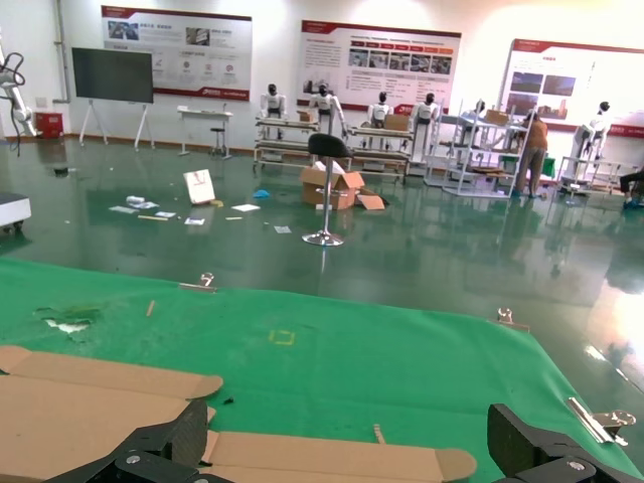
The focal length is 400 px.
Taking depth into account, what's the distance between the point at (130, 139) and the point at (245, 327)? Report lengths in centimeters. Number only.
652.9
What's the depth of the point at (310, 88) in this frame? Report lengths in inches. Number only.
226.7
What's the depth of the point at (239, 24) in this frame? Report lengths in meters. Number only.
5.506
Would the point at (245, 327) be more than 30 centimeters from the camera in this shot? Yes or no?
Yes.
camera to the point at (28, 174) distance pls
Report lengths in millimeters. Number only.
4606
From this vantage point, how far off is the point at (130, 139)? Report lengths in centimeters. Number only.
619.7
